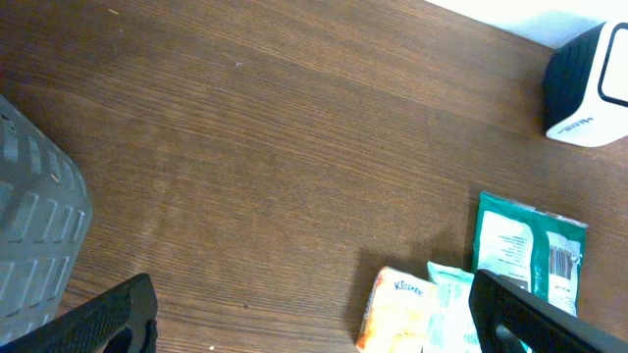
Which side of the image centre has room free of the barcode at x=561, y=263, right or left?
[A] right
[B] left
Answer:
B
If someone said the camera shows the barcode on the gripper's left, would you disagree or agree?
[A] agree
[B] disagree
Answer:
B
